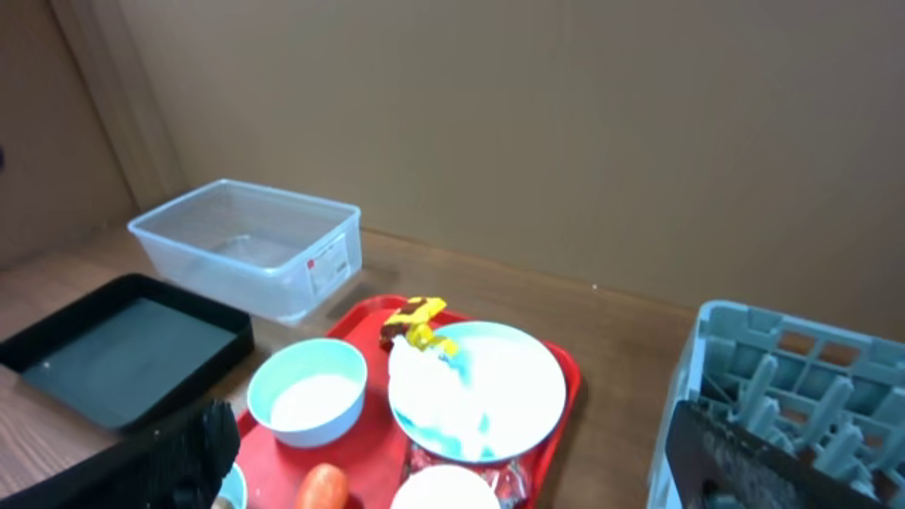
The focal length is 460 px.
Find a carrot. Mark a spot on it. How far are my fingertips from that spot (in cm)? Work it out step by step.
Where the fingertips would meet: at (446, 422), depth ≈ 9.5 cm
Carrot: at (325, 485), depth ≈ 37.8 cm
Ahead = object depth - fingertip depth = 37.8 - 9.5 = 28.3 cm
Right of the fingertips ≈ -10.1 cm
Down from the fingertips ≈ 15.7 cm
Distance = √(ahead² + right² + down²) = √(28.3² + (-10.1)² + 15.7²) = 33.9 cm
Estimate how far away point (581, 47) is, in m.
0.499
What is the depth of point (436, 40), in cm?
57.2
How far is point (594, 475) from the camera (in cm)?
41.6
